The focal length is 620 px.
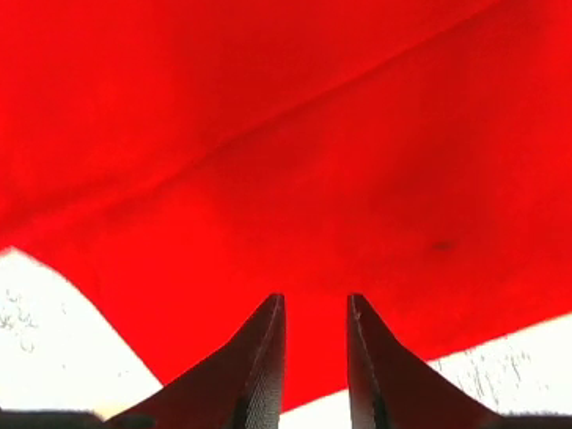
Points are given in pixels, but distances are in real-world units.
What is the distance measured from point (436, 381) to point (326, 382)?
121 millimetres

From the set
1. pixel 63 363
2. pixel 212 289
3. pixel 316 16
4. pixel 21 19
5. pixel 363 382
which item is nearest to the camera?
pixel 363 382

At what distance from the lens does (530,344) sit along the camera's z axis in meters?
0.178

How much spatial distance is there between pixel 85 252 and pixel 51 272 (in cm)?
2.1

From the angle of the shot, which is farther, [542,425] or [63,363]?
[63,363]

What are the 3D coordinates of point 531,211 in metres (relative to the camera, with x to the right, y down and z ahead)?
(0.062, -0.001, 0.153)

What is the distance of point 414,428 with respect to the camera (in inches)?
2.78

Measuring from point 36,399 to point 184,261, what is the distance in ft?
0.395

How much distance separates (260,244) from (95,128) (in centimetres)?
5.8

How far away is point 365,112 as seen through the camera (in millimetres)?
152

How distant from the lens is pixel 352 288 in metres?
0.184

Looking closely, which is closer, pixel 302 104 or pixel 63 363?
pixel 302 104

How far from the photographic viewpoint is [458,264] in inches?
6.68

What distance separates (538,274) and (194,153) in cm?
10.0

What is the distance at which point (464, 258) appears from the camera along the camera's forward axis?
168 mm

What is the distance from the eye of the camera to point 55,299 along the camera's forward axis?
0.228m

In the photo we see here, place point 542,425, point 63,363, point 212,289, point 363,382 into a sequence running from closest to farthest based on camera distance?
point 542,425
point 363,382
point 212,289
point 63,363

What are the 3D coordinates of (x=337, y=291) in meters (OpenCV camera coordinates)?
(0.016, 0.023, 0.186)

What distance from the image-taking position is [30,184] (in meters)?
0.199

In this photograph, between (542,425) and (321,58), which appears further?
(321,58)

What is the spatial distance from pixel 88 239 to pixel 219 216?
5.1cm

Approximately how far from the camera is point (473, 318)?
0.179 metres

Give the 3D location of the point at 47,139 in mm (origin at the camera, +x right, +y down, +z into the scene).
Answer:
(-71, -22, 187)
